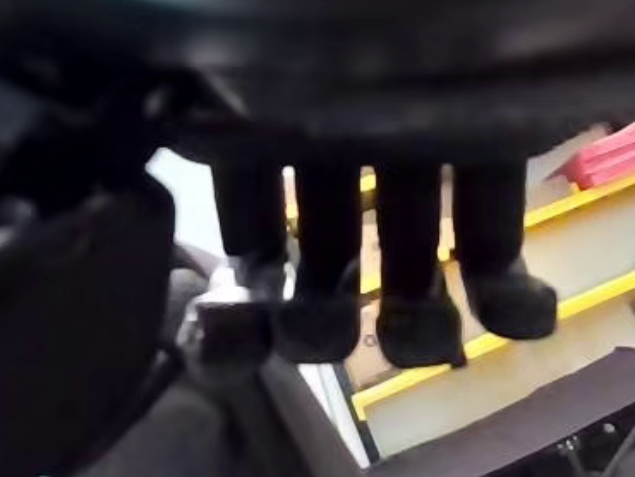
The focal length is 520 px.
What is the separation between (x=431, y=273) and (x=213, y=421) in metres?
0.054

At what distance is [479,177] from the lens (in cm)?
10.1

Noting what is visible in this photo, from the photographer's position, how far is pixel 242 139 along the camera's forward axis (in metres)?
0.069

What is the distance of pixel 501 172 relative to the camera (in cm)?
10.0

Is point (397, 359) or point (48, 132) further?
point (397, 359)

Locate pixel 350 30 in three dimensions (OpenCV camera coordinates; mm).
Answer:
(3, -19, 50)

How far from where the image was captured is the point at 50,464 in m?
0.069

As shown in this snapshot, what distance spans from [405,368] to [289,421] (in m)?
0.026

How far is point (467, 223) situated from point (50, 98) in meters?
0.080

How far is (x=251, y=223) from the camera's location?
0.358ft

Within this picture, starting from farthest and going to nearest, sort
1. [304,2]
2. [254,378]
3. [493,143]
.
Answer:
[254,378], [493,143], [304,2]

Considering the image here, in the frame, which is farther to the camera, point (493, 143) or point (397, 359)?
point (397, 359)

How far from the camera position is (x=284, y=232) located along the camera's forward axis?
0.379 feet

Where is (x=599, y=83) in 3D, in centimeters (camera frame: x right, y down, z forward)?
(3.0, -1.6, 5.7)

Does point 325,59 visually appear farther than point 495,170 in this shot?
No

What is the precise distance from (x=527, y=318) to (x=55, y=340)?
88 mm

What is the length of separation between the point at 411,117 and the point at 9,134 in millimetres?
43

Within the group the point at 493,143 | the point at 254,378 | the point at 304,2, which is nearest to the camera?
the point at 304,2

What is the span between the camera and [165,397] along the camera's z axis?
0.103 metres

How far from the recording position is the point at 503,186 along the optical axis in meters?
0.103

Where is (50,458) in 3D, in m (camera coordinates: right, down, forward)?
(-0.036, 0.030, 0.068)

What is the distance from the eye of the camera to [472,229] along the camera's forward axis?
0.109m
